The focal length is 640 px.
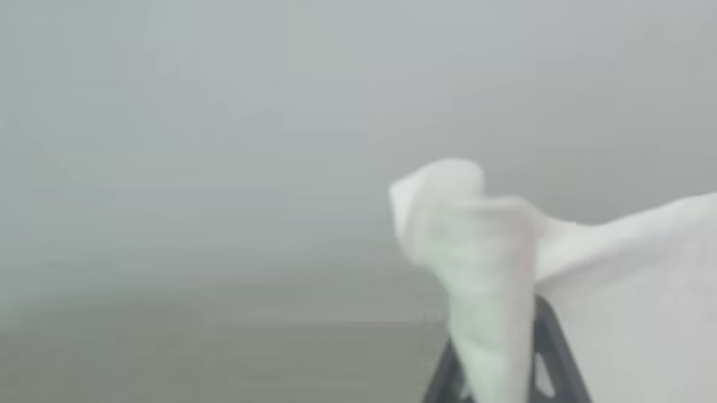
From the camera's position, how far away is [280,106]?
1.779 feet

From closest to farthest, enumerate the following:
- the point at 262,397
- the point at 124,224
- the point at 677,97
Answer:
the point at 262,397, the point at 677,97, the point at 124,224

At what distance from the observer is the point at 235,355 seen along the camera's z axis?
0.413 m

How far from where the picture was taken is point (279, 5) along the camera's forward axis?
50.1 centimetres

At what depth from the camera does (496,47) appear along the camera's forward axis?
484 mm

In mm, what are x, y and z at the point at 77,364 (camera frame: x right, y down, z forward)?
(-162, 97, 417)

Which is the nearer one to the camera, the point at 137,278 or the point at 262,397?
the point at 262,397

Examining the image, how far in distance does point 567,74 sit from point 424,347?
23.9 cm

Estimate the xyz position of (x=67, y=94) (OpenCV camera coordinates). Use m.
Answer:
(-0.218, -0.080, 0.571)

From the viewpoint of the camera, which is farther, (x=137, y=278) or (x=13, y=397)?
(x=137, y=278)

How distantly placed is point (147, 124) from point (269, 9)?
0.145 m

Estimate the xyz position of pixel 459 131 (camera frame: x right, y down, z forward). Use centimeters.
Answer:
(8.1, -5.8, 52.4)

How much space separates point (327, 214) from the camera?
590mm

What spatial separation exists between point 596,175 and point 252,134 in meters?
0.285

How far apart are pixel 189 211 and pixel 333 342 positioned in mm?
246

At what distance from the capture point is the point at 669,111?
48.0 centimetres

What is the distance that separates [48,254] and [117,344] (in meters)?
0.277

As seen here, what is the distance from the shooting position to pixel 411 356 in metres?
0.398

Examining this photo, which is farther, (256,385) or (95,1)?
(95,1)

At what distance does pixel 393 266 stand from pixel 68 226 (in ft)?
0.941

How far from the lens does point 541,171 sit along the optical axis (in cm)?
52.9

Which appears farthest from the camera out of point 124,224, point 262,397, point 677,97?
point 124,224

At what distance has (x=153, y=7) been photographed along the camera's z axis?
0.519m
